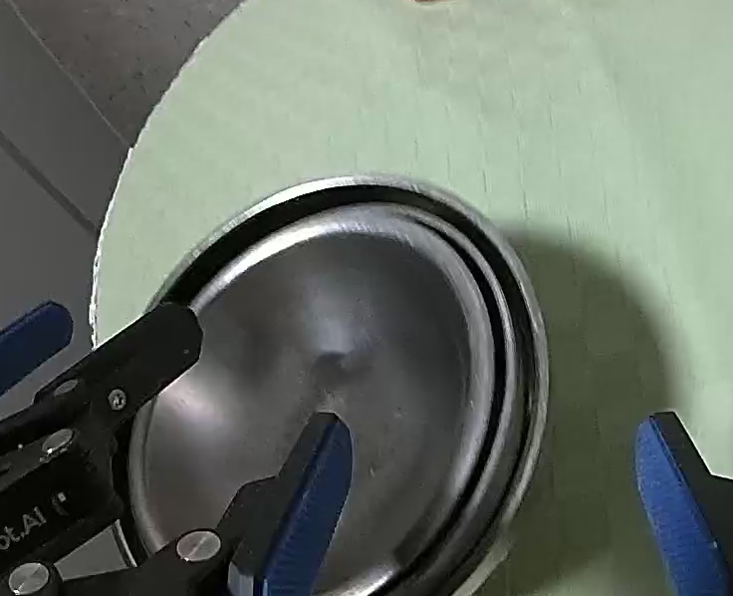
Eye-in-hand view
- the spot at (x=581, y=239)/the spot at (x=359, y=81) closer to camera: The spot at (x=581, y=239).
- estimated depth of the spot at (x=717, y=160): 0.22 m.
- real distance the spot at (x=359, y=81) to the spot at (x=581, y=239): 0.17 m.
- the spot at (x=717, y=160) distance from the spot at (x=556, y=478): 0.14 m.
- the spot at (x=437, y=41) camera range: 0.33 m.
